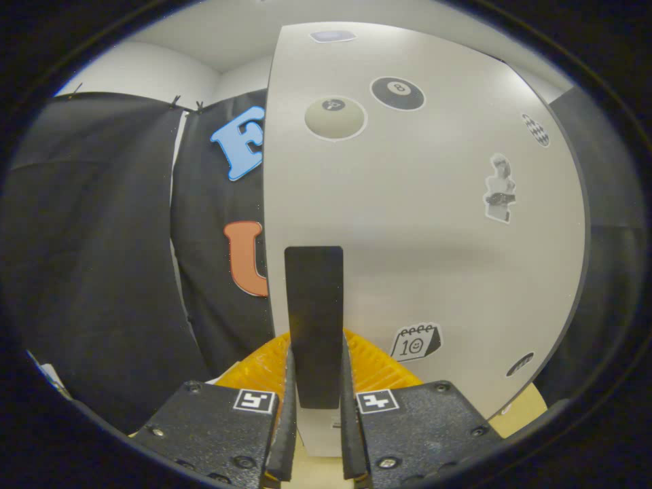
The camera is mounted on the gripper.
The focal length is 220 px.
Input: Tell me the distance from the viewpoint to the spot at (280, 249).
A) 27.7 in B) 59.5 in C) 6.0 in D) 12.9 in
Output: C)
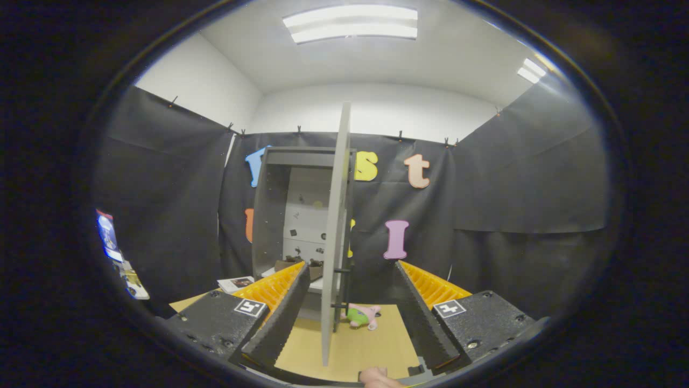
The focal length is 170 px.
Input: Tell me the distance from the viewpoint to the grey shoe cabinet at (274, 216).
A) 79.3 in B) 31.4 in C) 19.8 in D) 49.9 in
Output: B)
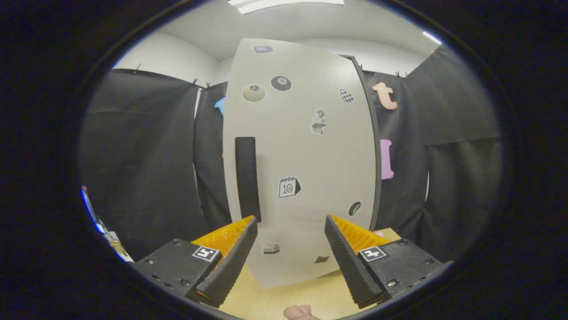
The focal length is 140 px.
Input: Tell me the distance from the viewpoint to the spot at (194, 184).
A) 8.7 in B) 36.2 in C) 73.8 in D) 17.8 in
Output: B)
